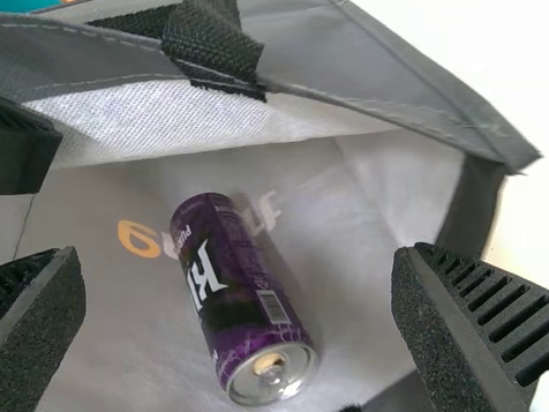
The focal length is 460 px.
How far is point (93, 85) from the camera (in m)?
0.148
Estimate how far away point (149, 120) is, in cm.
15.8
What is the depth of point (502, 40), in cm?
32.8
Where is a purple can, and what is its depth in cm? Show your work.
Position in the image: (242, 298)
Edges: (199, 319), (275, 280)
Span in pixels = √((275 − 199)² + (319 − 280)²) = 85 px
True span ≈ 5.2 cm
Depth = focal length × true span ÷ span in pixels = 460 × 5.2 ÷ 85 = 28.1 cm
